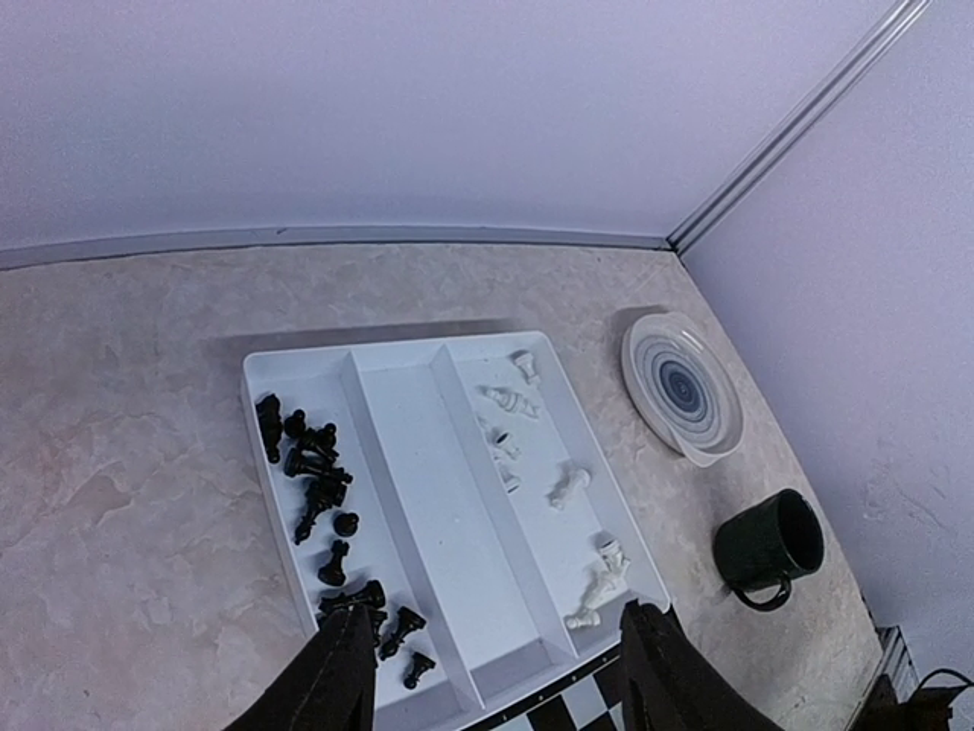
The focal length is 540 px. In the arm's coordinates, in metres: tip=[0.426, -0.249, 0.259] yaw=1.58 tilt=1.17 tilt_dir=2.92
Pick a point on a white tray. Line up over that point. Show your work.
White tray: pixel (492, 564)
Where the gripper would land: (296, 681)
Error right in the picture ≈ 0.131 m
Error up in the picture ≈ 0.097 m
Picture right, in the arm's axes = (cos(yaw), sin(yaw)) = (cos(1.58), sin(1.58)) = (-0.009, 1.000)
Picture up, in the arm's axes = (-sin(yaw), cos(yaw)) = (-1.000, -0.009)
Move = error right · picture right + error up · picture up = 0.131 · (-0.009, 1.000) + 0.097 · (-1.000, -0.009) = (-0.098, 0.130) m
Goal = tip + move = (0.426, -0.249) + (-0.098, 0.130) = (0.328, -0.119) m
Length of the move = √((-0.098)² + 0.130²) = 0.163 m
Already lined up (within 0.02 m)? 0.163 ≥ 0.02, so no
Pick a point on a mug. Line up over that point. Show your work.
Mug: pixel (772, 544)
Where the gripper would land: (296, 681)
Error right in the picture ≈ 0.386 m
Error up in the picture ≈ 0.110 m
Picture right, in the arm's axes = (cos(yaw), sin(yaw)) = (cos(1.58), sin(1.58)) = (-0.009, 1.000)
Picture up, in the arm's axes = (-sin(yaw), cos(yaw)) = (-1.000, -0.009)
Move = error right · picture right + error up · picture up = 0.386 · (-0.009, 1.000) + 0.110 · (-1.000, -0.009) = (-0.113, 0.385) m
Goal = tip + move = (0.426, -0.249) + (-0.113, 0.385) = (0.313, 0.136) m
Length of the move = √((-0.113)² + 0.385²) = 0.401 m
Already lined up (within 0.02 m)? 0.401 ≥ 0.02, so no
